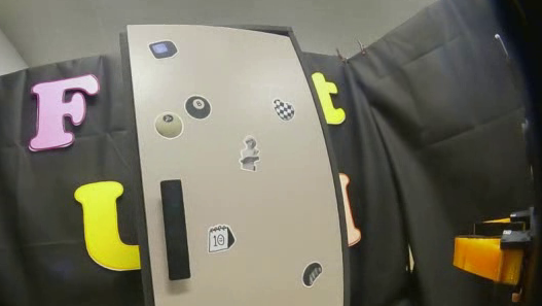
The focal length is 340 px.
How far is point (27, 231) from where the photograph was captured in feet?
2.585

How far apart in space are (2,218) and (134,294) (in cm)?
53.7

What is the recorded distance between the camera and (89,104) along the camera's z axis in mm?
1001

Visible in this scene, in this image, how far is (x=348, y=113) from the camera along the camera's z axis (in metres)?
1.192

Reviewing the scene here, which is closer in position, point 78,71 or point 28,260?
point 28,260

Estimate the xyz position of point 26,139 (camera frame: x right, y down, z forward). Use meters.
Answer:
(-0.817, -0.083, 0.893)

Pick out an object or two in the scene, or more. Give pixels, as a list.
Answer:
- tall grey cabinet (246, 240)
- black handle (175, 230)

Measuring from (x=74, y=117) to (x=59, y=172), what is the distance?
228 millimetres

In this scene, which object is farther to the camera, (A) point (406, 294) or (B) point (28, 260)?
(A) point (406, 294)

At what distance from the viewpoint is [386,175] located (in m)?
1.110

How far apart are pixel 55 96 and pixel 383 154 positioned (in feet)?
3.891

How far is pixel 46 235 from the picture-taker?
803mm

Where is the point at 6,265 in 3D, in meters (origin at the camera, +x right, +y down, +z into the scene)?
(-0.815, 0.396, 0.726)

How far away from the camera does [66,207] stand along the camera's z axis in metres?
0.853

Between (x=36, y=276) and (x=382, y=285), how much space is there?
3.810ft

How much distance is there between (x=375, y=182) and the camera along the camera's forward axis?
3.586 ft

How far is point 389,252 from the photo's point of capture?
3.430 feet
